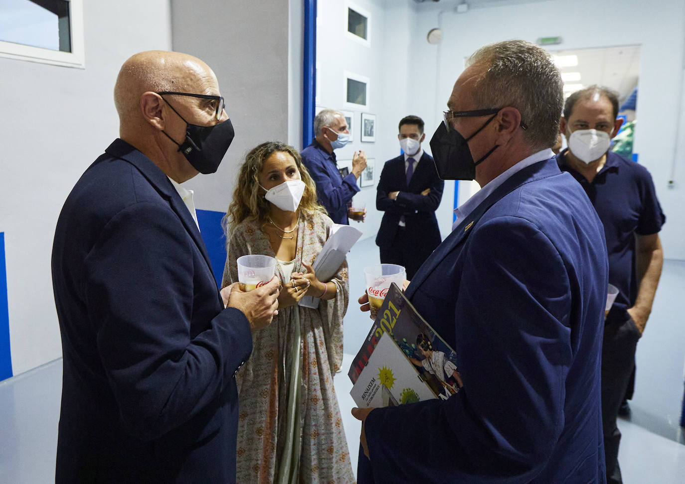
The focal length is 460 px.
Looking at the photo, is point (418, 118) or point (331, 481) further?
point (418, 118)

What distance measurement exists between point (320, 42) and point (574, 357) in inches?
225

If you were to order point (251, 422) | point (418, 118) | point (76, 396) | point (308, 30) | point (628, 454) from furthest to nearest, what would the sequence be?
point (418, 118), point (308, 30), point (628, 454), point (251, 422), point (76, 396)

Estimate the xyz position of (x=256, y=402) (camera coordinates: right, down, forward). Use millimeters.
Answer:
(-375, 703, 2006)

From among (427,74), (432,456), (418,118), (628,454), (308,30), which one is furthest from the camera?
(427,74)

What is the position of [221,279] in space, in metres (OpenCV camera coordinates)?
(-1.05, 0.33, 3.95)

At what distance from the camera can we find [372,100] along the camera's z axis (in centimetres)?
726

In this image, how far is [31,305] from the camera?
11.4 feet

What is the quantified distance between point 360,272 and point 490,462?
5.60m

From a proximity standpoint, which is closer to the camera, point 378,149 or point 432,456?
point 432,456

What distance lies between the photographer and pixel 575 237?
2.85ft

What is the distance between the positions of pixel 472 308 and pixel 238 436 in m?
1.62

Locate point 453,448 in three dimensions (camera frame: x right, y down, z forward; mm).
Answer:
(204, 379, 839)

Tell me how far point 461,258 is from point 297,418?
1457mm

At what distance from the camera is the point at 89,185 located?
1.04 meters

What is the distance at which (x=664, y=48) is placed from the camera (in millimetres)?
6879

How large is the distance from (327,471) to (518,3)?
7.60 m

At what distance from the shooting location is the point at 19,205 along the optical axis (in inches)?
130

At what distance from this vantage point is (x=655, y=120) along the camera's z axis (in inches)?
278

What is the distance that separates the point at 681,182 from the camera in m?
6.93

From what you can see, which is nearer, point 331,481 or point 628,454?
point 331,481

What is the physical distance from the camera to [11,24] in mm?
3133

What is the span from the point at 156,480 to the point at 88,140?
334 centimetres
